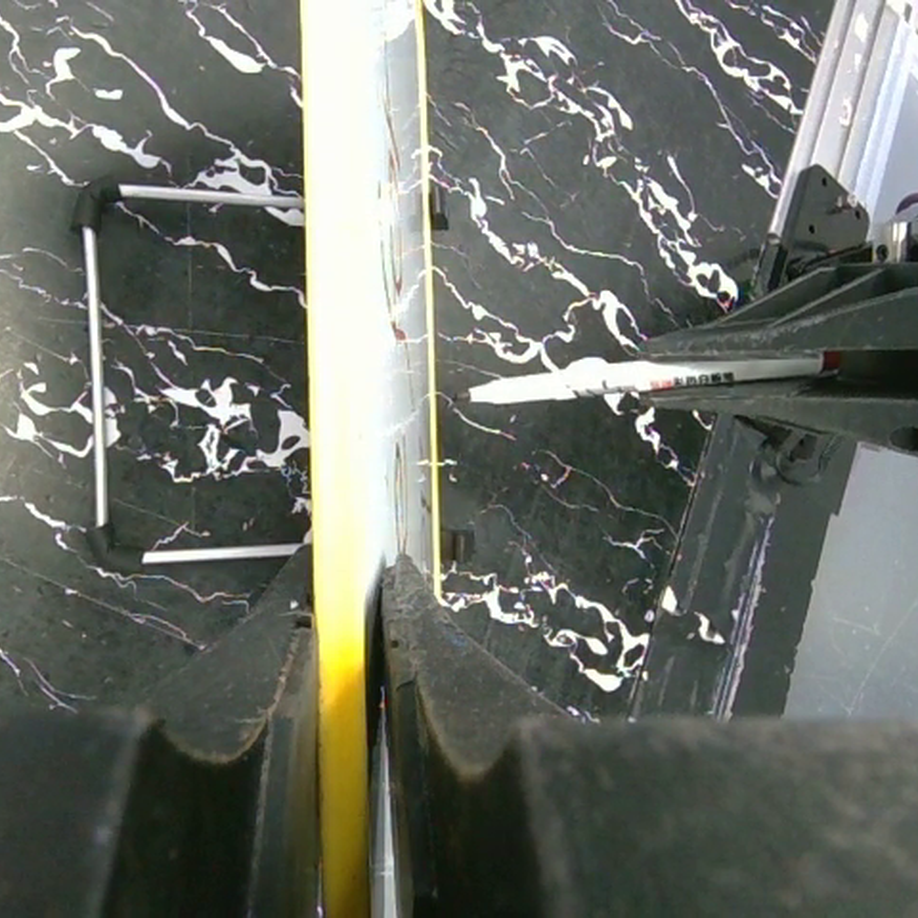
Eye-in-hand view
Question: how far left or right do the fingers have to go to be in line with the board @ [371, 373]
Give it in cm. Answer in JSON. Use signs: + is right.
Answer: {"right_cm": 0.3}

